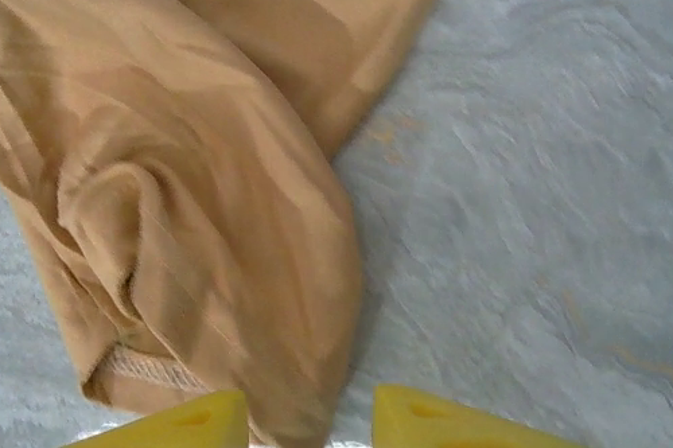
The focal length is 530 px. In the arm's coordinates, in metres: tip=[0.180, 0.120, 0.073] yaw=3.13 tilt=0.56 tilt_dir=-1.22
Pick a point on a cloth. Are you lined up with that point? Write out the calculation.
Cloth: pixel (158, 59)
Going straight down, the gripper lands at: (350, 358)
Offset right in the picture ≈ -0.052 m
Offset up in the picture ≈ 0.085 m
Picture right, in the arm's axes = (cos(yaw), sin(yaw)) = (cos(3.13), sin(3.13)) = (-1.000, 0.012)
Picture up, in the arm's axes = (-sin(yaw), cos(yaw)) = (-0.012, -1.000)
Move = offset right × picture right + offset up × picture up = -0.052 × (-1.000, 0.012) + 0.085 × (-0.012, -1.000) = (0.051, -0.086) m
Target = tip + move = (0.180, 0.120) + (0.051, -0.086) = (0.231, 0.034) m
Length of the move = √(0.051² + (-0.086)²) = 0.100 m
Lined up (within 0.02 m)? 0.100 ≥ 0.02, so no
